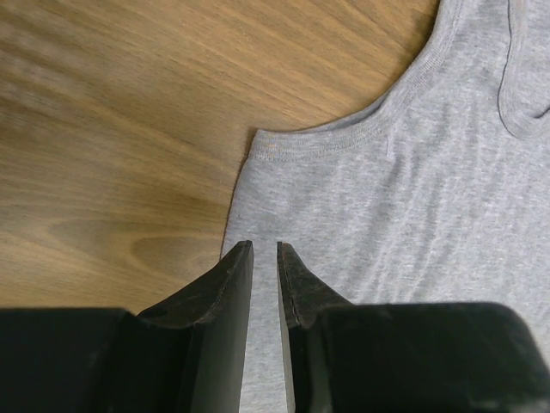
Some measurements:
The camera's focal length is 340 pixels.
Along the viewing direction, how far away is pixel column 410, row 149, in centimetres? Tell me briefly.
Close to 20.4 cm.

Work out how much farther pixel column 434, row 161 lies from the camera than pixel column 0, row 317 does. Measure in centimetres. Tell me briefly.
Just about 17.8 cm.

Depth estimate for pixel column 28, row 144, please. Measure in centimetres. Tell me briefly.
Maybe 13.9 cm.

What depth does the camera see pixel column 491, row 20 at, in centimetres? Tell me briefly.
Estimated at 19.7 cm.

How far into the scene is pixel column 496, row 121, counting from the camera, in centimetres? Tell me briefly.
Roughly 22.2 cm.

